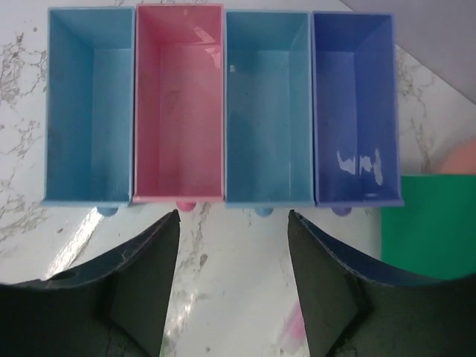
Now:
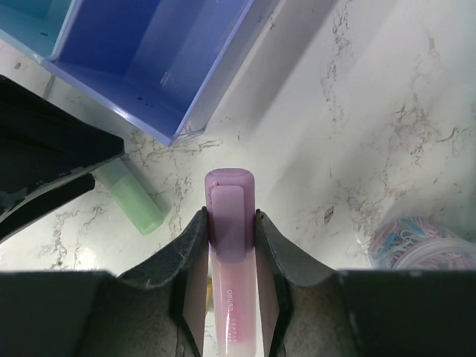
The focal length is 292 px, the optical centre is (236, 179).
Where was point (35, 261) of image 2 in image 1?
out of view
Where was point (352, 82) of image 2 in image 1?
hidden
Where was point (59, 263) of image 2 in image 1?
out of view
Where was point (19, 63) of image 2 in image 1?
[62, 229]
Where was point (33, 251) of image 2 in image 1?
out of view
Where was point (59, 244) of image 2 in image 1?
out of view
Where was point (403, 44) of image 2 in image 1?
hidden
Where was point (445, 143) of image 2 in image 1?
hidden
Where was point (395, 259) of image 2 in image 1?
out of view
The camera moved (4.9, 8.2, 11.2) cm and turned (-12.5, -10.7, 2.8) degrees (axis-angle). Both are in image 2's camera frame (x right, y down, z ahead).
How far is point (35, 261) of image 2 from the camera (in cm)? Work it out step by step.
In image 1: out of view, so can't triangulate
Depth by eye ≈ 26.6 cm
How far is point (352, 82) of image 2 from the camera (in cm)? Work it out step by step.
In image 1: hidden, so can't triangulate
Depth by eye ≈ 19.5 cm
